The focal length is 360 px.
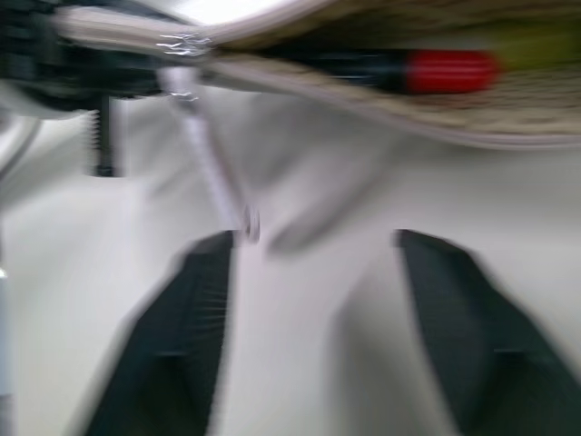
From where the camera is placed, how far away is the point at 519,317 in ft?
0.21

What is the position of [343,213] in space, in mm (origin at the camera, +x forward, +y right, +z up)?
(131, 21, 1)

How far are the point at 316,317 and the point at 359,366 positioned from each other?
0.73 inches

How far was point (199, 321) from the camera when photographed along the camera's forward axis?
0.07 metres

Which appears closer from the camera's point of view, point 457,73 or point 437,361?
point 437,361

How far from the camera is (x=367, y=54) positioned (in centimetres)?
12.1

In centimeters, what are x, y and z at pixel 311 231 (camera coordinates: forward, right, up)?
(13.1, 1.0, -0.5)

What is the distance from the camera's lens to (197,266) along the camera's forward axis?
0.247 ft

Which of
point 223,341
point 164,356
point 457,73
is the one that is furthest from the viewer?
point 457,73

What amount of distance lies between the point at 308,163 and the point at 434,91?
56mm

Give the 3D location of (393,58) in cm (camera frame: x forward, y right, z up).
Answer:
(12.2, 3.7, 5.4)

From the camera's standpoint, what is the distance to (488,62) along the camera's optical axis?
12.4 cm

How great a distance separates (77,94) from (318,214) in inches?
4.49

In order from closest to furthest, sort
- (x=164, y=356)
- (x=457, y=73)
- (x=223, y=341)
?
(x=164, y=356) < (x=223, y=341) < (x=457, y=73)

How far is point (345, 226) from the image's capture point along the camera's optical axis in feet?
0.42

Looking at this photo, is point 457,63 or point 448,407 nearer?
point 448,407

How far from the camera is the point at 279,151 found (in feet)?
0.54

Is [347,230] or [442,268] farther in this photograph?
[347,230]

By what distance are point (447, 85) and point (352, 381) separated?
4.00 inches

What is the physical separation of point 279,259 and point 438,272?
6.1cm

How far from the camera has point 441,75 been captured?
12.2 cm

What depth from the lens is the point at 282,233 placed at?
5.30 inches
